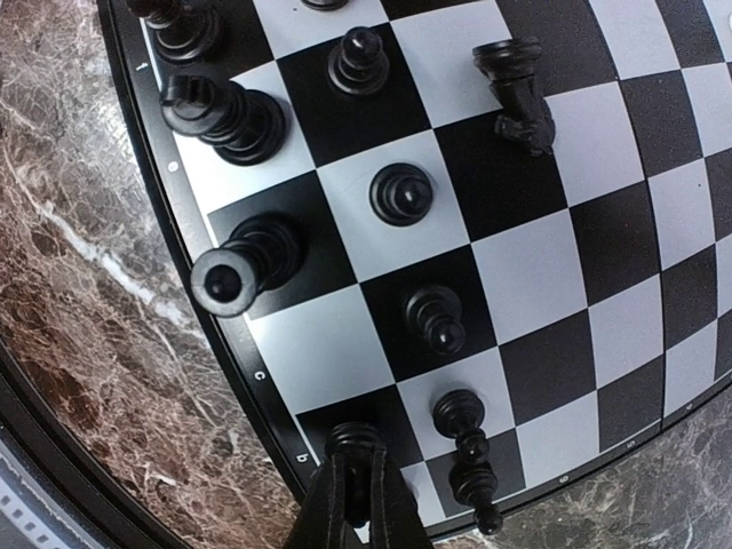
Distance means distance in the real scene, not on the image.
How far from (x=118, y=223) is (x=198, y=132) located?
0.076m

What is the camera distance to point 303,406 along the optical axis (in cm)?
11.1

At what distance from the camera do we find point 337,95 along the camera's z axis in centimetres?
9.2

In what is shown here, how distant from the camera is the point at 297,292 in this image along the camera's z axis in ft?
0.338

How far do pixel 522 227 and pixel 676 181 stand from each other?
0.063m

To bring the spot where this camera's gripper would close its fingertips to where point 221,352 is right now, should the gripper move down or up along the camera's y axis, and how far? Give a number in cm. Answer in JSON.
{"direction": "up", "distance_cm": 3.0}

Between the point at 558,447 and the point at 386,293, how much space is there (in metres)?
0.086

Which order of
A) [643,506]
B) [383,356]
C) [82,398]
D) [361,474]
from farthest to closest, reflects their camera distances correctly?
[643,506], [82,398], [383,356], [361,474]

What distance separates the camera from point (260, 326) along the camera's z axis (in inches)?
4.13

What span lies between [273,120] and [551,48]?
0.080m

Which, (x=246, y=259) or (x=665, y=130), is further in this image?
(x=665, y=130)

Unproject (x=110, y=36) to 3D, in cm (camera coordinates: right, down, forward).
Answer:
(-7.3, -7.2, 8.6)

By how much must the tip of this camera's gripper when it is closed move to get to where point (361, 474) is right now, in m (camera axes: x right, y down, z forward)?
(0.001, -0.004, -0.008)

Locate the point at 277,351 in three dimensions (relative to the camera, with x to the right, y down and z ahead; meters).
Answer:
(-0.022, 0.021, 0.107)

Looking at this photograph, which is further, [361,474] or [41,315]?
[41,315]

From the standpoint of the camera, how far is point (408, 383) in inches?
4.30

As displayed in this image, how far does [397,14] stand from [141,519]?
0.738 feet

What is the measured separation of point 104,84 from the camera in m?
0.104

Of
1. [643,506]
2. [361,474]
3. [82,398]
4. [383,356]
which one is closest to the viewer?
[361,474]

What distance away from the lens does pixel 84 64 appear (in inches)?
4.02

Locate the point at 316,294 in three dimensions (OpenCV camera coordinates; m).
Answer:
(-0.010, 0.005, 0.103)

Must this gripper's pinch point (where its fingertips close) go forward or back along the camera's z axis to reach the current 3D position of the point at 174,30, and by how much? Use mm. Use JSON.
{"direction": "back", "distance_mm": 20}

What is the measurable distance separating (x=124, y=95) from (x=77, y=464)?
0.161 m

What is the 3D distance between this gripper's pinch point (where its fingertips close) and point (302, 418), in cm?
2.6

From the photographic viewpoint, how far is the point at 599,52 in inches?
3.48

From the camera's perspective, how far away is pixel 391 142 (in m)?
0.095

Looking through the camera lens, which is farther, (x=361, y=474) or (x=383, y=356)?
(x=383, y=356)
